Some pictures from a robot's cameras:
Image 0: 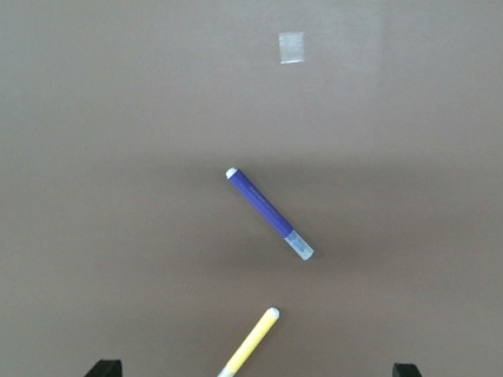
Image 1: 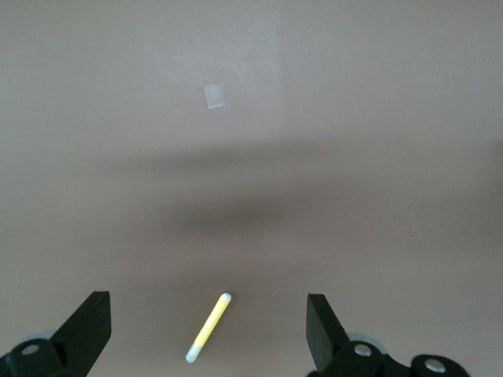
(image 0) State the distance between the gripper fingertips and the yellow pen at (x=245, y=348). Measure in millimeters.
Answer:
405 millimeters.
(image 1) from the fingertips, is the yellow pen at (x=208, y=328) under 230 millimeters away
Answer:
No.
